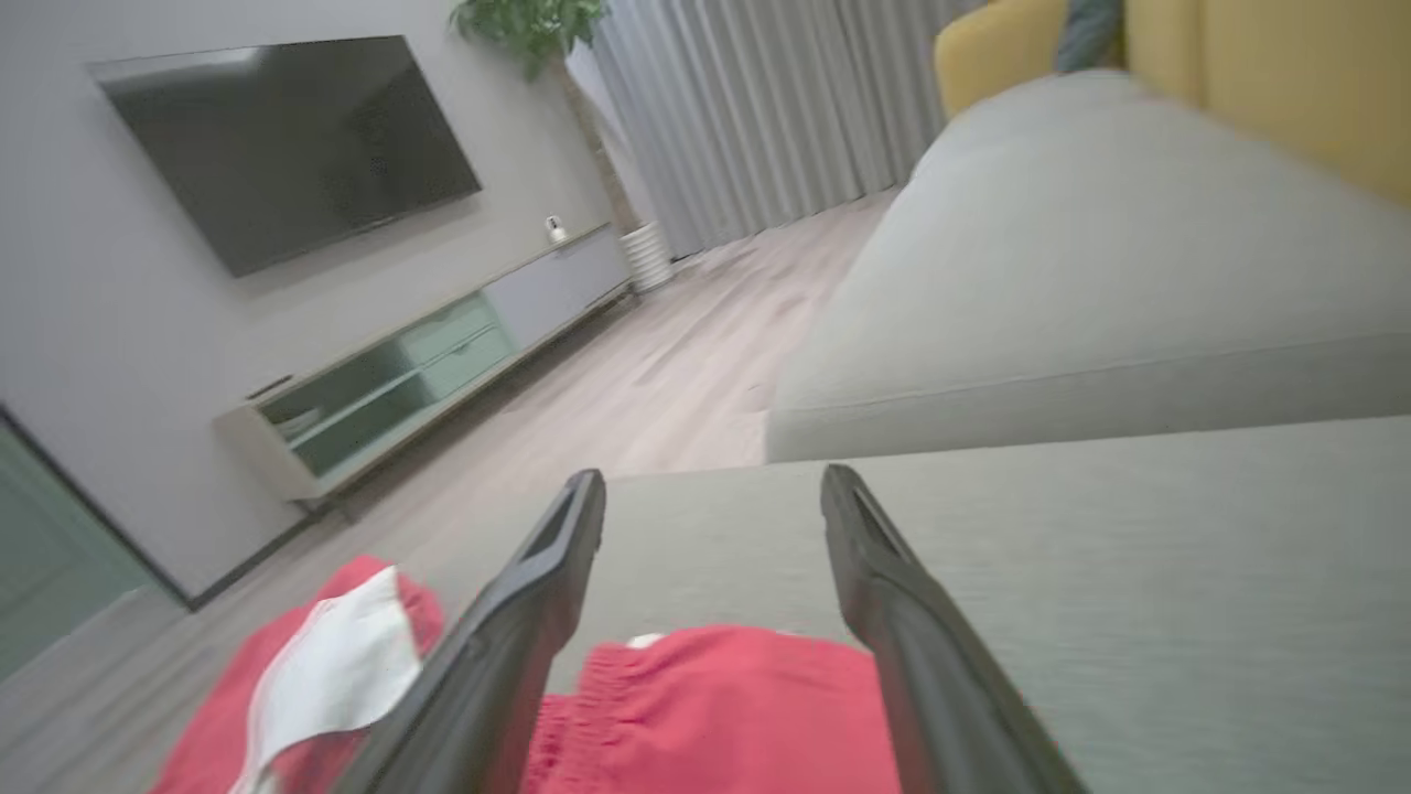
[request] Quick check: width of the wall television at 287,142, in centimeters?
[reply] 73.8 centimeters
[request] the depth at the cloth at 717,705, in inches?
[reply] 6.6 inches
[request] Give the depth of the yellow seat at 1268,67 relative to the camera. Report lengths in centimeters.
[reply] 70.3 centimeters
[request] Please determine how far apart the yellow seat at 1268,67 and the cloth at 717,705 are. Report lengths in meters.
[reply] 1.124 meters
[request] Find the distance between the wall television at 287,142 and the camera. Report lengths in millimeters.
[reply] 1973 millimeters
